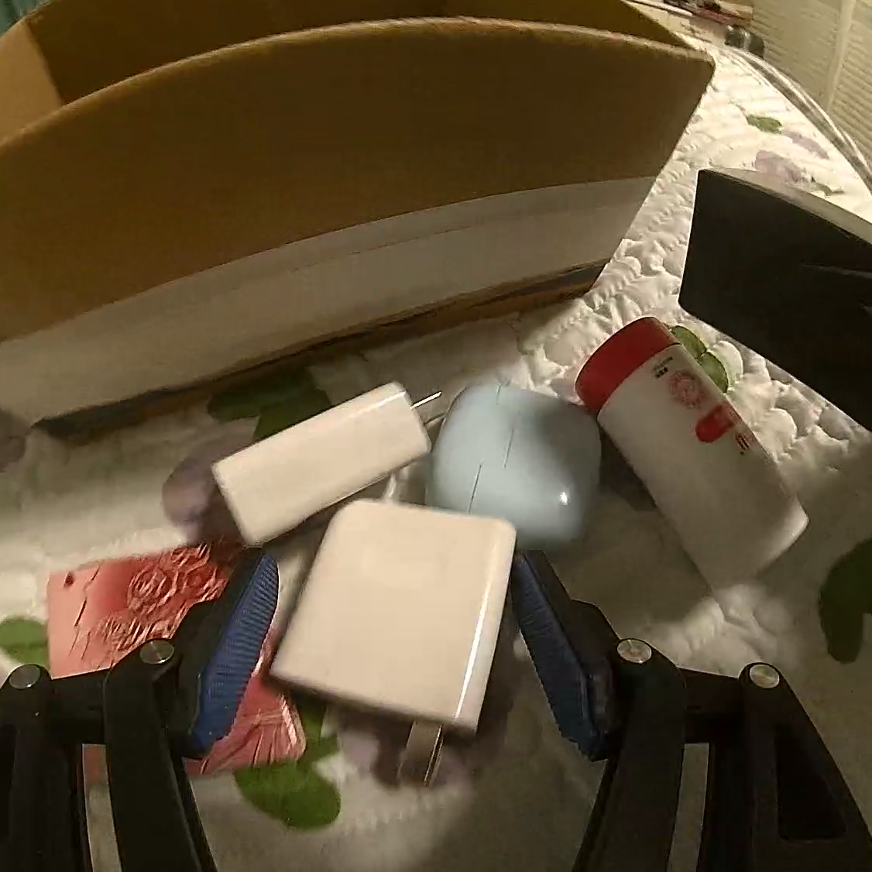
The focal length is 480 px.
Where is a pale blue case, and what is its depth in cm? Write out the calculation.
Location: (515, 469)
Edges: (438, 430), (598, 496)
Apparent size = √((598 − 438)² + (496 − 430)²) = 173 px
Actual size ≈ 4.8 cm
Distance = focal length × actual size / apparent size = 480 × 4.8 / 173 = 13.3 cm
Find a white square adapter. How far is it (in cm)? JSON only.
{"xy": [403, 609], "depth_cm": 10.2}
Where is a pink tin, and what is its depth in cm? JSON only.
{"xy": [139, 605], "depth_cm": 11.4}
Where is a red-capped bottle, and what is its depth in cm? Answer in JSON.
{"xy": [693, 450], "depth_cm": 10.3}
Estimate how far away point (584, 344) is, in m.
0.161
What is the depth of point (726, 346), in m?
0.134
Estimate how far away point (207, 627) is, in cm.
8.3
